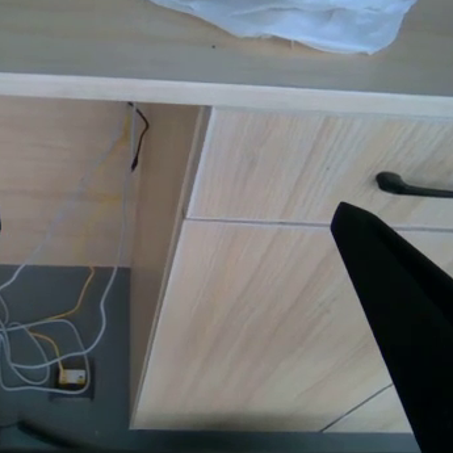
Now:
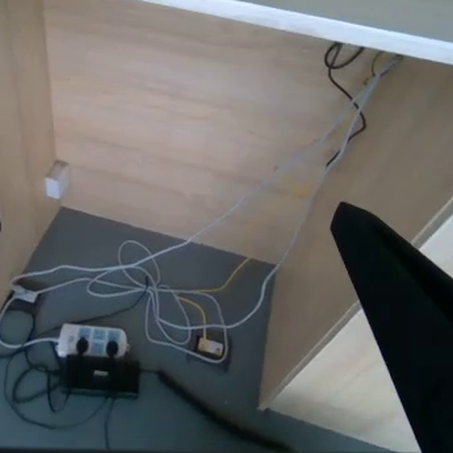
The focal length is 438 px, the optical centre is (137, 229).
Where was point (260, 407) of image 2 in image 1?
[131, 427]
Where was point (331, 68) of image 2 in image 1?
hidden
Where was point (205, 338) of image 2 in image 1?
[64, 369]
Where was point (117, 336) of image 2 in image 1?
out of view
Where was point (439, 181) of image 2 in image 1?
[173, 198]
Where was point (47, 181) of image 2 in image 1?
out of view
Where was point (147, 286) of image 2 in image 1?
out of view
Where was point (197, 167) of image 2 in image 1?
[10, 192]
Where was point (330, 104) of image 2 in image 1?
[113, 105]
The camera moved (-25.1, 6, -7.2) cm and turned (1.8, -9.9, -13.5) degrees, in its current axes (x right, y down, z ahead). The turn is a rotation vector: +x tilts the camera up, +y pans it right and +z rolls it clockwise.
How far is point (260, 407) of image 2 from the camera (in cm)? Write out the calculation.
Same point in image 1: (131, 427)
Lens distortion: small
Without the rotation = (131, 427) rotated by (-1.8, 9.9, 13.5) degrees = (158, 446)
Parallax in x = 158 − 260 = -102 px
Pixels from centre = 158 − 137 = 21 px
Depth = (focal length × move right − pixels from centre × move ahead) ÷ parallax = (438 × (-25.1) − 21 × (-7.2)) ÷ (-102) = (-10993.8 − (-151.2)) ÷ (-102) = -10842.6 ÷ (-102) = 106.3 cm
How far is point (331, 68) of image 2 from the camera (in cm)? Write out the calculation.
Same point in image 1: hidden, so can't triangulate
Depth ≈ 85.7 cm
